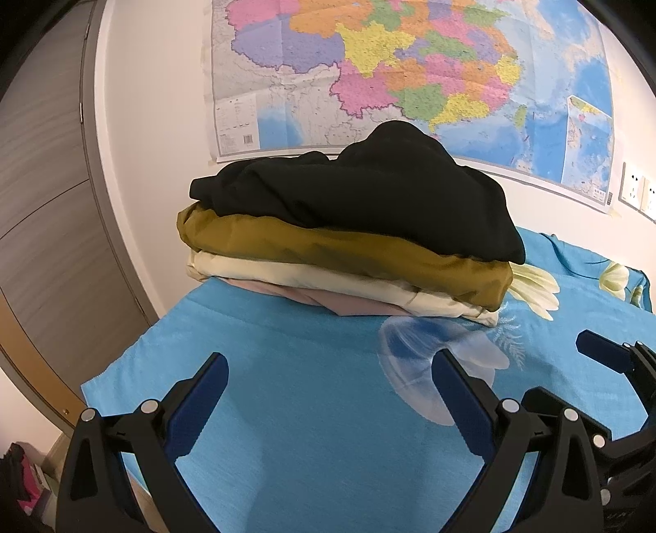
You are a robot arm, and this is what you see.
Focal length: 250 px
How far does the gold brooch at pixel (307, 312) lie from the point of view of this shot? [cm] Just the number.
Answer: no gold brooch visible
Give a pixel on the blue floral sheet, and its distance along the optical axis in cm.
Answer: (311, 410), 19.9 cm
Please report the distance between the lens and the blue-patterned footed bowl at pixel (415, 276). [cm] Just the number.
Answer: not in this picture
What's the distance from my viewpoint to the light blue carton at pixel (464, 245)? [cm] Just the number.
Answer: no light blue carton in view
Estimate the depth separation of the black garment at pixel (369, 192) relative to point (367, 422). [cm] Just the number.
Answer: 3.7
